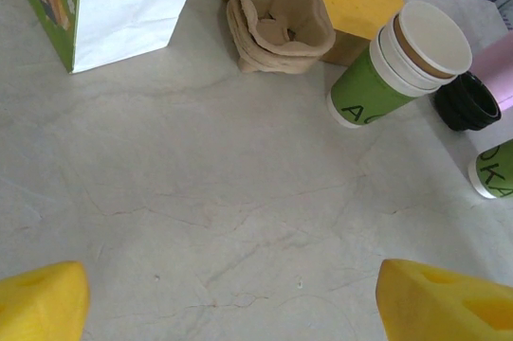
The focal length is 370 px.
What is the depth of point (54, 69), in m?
0.351
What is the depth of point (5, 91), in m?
0.325
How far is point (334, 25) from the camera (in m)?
0.486
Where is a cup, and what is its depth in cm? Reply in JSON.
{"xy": [504, 171], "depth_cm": 46.5}
